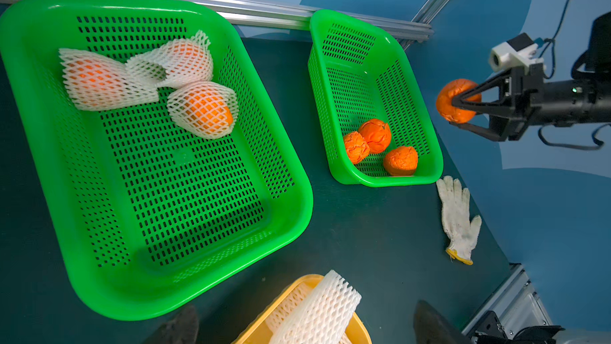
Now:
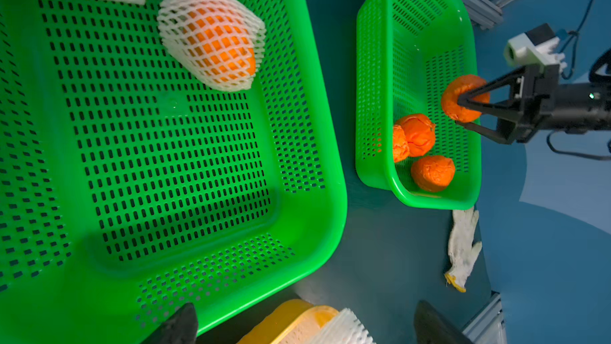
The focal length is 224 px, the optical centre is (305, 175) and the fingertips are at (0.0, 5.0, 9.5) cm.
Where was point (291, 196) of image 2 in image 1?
[277, 201]
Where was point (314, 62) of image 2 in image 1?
[268, 104]
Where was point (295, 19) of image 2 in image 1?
[251, 81]
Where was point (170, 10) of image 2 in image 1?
[174, 99]
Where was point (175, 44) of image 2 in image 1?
[179, 117]
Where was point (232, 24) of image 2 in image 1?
[211, 96]
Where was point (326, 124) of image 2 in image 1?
[284, 140]
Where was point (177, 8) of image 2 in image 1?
[177, 96]
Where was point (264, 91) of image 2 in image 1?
[244, 133]
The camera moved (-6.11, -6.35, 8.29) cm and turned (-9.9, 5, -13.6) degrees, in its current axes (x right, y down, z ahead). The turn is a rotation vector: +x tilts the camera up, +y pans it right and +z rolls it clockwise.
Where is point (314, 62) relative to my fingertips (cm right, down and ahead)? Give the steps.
In image 1: (268, 104)
Lens distortion: small
Corrected for the turn = (268, 104) rotated by (9.9, -5, 13.6) degrees = (268, 47)
Parallax in x = 268 - 314 = -46 px
Pixels from centre = 268 - 305 = -37 px
Depth = (focal length * move right - pixels from centre * move ahead) / parallax = (224 * (-6.11) - (-37) * 8.29) / (-46) = (-1368.64 - (-306.73)) / (-46) = -1061.91 / (-46) = 23.1 cm
Right of the camera ~ 0.9 cm
Down from the camera ~ -10.8 cm
Offset = (right, down, depth) - fingertips = (0.9, -10.8, 23.1) - (0.0, 5.0, 9.5) = (0.9, -15.8, 13.6) cm
Is that point where the fingertips would close? no
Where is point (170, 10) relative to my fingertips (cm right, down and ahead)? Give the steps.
In image 1: (174, 99)
Lens distortion: small
Corrected for the turn = (174, 99) rotated by (9.9, -5, 13.6) degrees = (163, 10)
Parallax in x = 163 - 170 = -7 px, too small to triangulate
Depth by eye ~ 19.9 cm
Right of the camera ~ -11.9 cm
Down from the camera ~ -13.7 cm
Offset = (right, down, depth) - fingertips = (-11.9, -13.7, 19.9) - (0.0, 5.0, 9.5) = (-11.9, -18.7, 10.4) cm
Is that point where the fingertips would close? no
